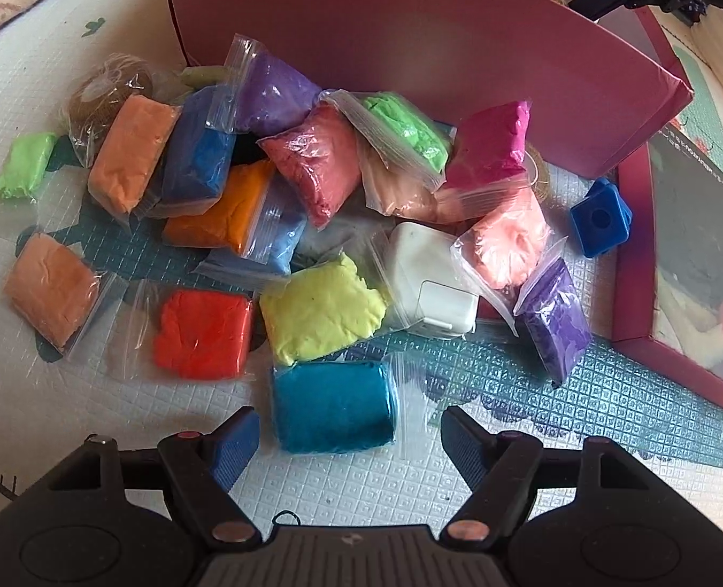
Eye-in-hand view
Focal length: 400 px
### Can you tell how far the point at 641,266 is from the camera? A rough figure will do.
approx. 20 cm

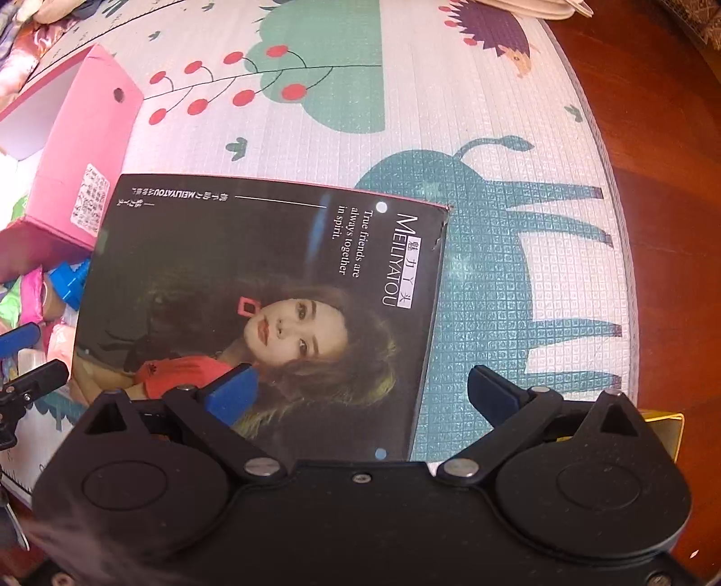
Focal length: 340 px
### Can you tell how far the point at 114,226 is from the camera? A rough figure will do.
approx. 22 cm

